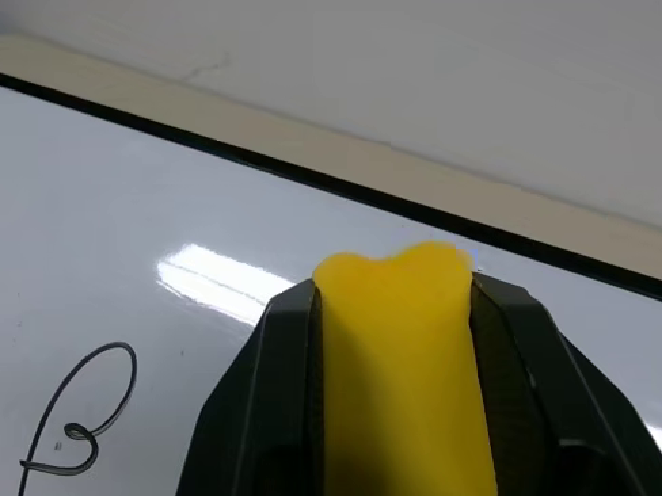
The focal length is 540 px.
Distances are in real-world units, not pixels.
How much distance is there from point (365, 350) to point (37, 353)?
11.1 centimetres

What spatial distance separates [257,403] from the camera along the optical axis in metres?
0.067

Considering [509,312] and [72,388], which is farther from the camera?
[72,388]

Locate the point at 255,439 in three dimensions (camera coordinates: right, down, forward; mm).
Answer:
(-9, 23, 63)

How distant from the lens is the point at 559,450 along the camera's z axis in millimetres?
62

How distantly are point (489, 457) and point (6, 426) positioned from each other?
13.4 centimetres

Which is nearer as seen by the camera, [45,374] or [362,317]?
[362,317]

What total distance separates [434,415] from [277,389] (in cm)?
3.2

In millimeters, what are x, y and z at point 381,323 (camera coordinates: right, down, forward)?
(9, 13, 95)

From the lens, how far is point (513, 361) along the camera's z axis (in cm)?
7.3

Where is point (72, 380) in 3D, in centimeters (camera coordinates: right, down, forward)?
(-7.3, 3.7, 15.0)

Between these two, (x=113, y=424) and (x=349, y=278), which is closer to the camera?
(x=349, y=278)

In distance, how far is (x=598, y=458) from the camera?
6.1 centimetres

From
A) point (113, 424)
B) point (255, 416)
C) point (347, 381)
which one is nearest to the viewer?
point (255, 416)

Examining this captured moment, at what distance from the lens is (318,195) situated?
157 mm

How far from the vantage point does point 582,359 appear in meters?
0.071

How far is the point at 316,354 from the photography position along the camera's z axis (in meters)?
0.082

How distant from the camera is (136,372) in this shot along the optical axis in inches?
5.86

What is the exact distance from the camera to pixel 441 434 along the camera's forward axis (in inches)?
3.38

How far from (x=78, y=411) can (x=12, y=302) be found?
0.135 feet

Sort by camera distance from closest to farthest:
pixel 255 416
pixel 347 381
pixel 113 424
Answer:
pixel 255 416
pixel 347 381
pixel 113 424
